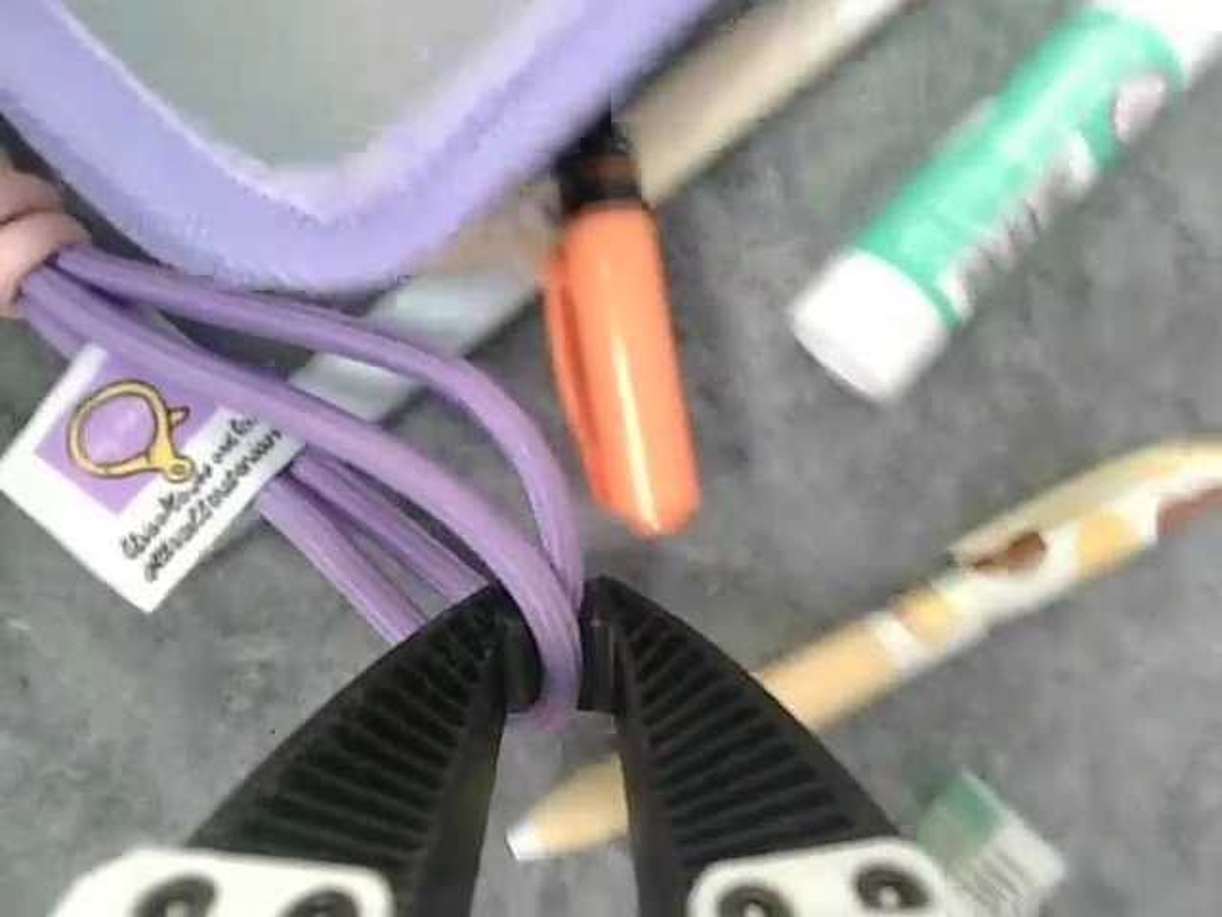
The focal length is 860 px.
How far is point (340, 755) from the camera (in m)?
0.091
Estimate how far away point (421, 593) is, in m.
0.131
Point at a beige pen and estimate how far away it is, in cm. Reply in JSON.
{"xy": [955, 612], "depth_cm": 14.1}
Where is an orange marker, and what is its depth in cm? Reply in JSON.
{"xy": [621, 383], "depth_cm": 11.1}
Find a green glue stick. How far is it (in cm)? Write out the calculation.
Location: (993, 191)
Edge pixels: (959, 126), (1053, 213)
Apparent size = √((1053 − 959)² + (213 − 126)²) = 128 px
True size ≈ 1.9 cm
Distance from the camera = focal length × true size / apparent size = 860 × 1.9 / 128 = 12.8 cm
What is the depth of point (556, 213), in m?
0.126
